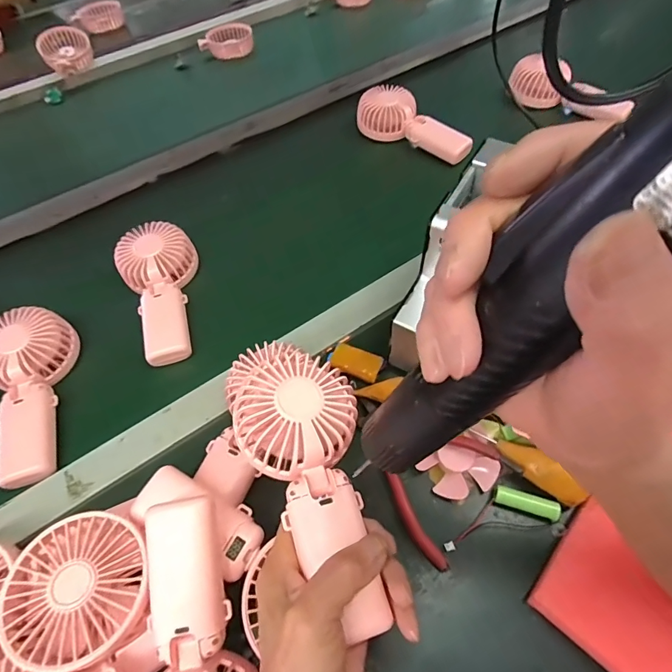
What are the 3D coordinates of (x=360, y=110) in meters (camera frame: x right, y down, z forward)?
(0.037, -0.334, 0.629)

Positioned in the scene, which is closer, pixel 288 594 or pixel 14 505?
pixel 288 594

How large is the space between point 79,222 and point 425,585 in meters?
0.588

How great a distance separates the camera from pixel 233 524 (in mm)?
308

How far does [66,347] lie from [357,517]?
356 mm

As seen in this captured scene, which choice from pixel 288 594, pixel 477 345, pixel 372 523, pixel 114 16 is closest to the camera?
pixel 477 345

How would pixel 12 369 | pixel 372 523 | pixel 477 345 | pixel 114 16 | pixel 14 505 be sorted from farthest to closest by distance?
pixel 114 16, pixel 12 369, pixel 14 505, pixel 372 523, pixel 477 345

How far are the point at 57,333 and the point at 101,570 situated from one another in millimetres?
256

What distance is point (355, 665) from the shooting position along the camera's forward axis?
24.0 cm

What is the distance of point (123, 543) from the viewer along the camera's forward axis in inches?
11.45

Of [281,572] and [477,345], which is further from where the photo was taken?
[281,572]

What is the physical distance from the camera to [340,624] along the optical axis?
22.3 centimetres

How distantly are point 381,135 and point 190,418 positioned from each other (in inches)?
18.94

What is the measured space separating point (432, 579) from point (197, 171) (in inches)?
23.13

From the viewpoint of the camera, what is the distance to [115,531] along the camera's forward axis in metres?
0.293

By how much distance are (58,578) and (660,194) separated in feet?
1.172

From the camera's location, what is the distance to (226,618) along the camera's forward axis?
10.74 inches

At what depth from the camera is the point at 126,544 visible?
291 millimetres

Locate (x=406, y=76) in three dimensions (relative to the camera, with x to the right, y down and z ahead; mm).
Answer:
(125, -463, 755)

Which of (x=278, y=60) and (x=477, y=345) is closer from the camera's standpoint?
(x=477, y=345)

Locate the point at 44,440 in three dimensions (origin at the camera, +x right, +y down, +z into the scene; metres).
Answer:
(-0.270, 0.097, 0.392)

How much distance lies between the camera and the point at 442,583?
34.3 cm

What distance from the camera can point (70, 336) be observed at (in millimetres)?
450
